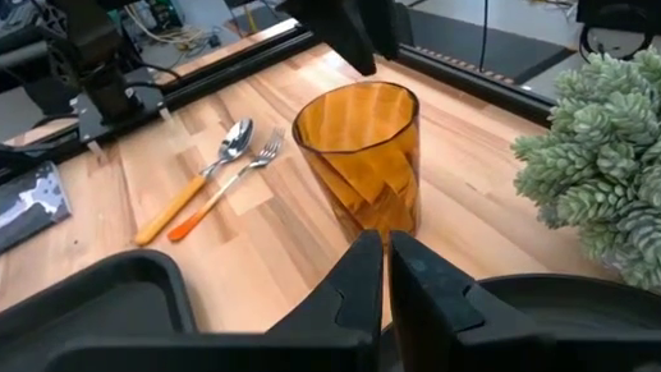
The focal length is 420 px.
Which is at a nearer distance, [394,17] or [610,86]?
[610,86]

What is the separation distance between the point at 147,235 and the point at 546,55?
2.23m

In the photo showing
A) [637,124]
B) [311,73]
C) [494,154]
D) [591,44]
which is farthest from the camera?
[591,44]

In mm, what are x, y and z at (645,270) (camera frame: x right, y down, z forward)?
(153, 41, 194)

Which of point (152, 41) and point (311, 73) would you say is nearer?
point (311, 73)

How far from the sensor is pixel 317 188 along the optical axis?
41.7 centimetres

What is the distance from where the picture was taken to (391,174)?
27.8 cm

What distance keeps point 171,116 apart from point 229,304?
386mm

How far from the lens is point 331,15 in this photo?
0.875ft

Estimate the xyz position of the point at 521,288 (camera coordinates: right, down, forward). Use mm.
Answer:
(120, 64, 258)

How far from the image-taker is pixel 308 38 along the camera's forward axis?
694mm

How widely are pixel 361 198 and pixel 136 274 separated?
0.22 m

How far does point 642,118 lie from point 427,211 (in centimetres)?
18.8

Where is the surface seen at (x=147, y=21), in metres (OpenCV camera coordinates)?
(-1.606, -1.455, 3.664)

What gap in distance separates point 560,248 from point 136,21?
405.2 centimetres

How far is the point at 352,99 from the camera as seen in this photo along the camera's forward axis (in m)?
0.32

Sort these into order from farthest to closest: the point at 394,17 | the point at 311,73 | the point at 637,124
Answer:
the point at 311,73, the point at 394,17, the point at 637,124

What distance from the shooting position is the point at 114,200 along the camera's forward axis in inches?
19.40

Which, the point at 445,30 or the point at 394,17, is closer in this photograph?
the point at 394,17

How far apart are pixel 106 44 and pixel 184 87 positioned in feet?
0.45

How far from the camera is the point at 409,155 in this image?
28.1 centimetres

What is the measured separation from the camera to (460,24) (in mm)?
2582

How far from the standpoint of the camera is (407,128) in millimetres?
265
